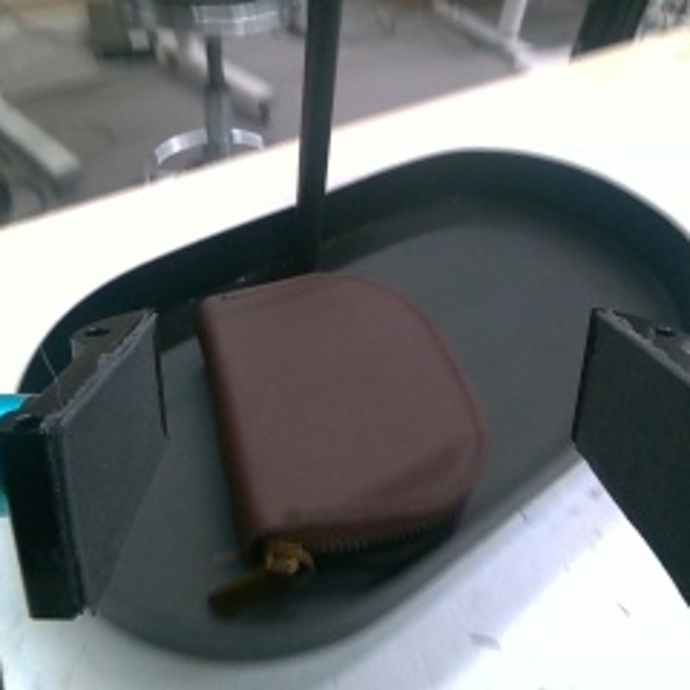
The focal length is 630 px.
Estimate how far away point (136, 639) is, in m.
0.179
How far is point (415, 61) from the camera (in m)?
2.105
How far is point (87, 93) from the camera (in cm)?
177.9
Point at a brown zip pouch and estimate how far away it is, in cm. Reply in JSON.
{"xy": [332, 412], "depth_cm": 20.2}
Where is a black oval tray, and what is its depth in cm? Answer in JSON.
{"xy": [628, 217], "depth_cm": 30.3}
